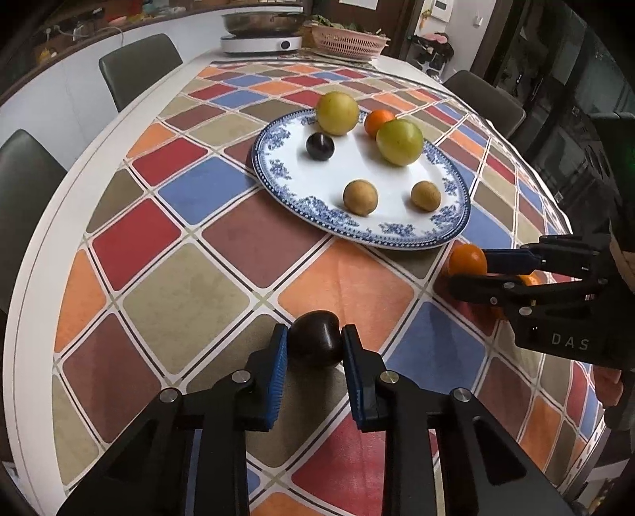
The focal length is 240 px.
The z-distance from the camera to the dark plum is ten centimetres.
